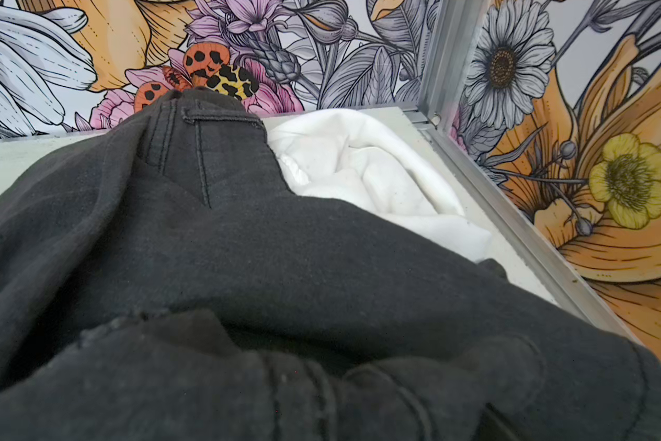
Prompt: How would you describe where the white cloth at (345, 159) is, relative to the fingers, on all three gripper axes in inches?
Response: Travel 2 inches right, 0 inches up and 7 inches forward.

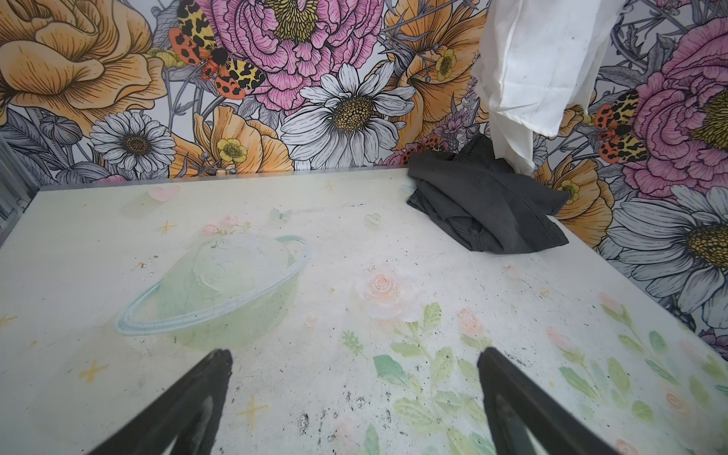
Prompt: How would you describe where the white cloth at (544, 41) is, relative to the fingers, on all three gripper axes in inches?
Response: Travel 10 inches right, 5 inches up and 13 inches forward.

